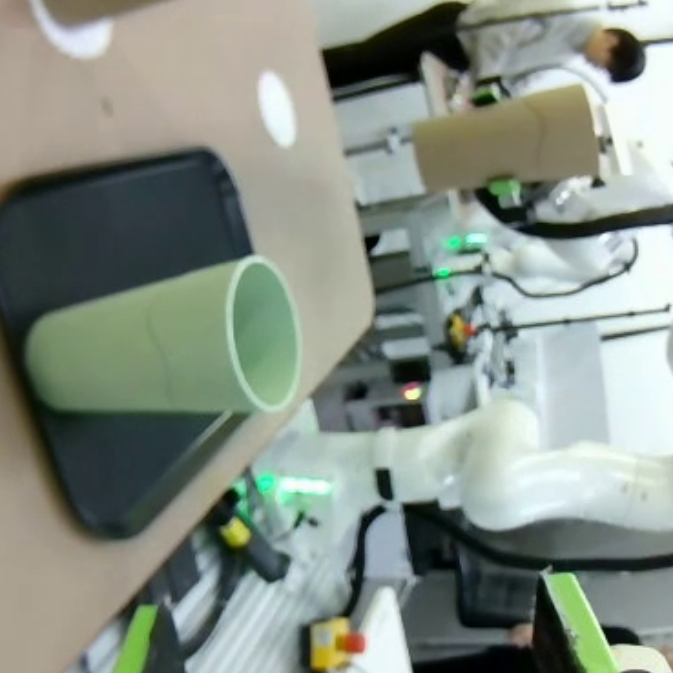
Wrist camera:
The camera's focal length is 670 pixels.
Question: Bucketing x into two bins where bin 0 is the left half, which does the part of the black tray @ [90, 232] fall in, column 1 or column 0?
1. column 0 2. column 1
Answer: 1

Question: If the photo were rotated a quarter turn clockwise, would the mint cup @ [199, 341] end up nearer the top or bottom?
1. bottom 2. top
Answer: 2

